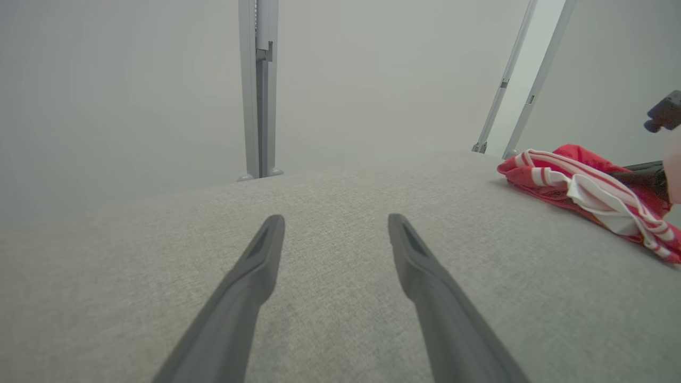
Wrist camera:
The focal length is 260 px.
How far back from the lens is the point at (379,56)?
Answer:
625 millimetres
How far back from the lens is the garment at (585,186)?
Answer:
279 millimetres
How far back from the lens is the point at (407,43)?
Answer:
653 millimetres
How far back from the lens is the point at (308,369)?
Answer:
119 millimetres
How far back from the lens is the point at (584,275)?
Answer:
207 millimetres
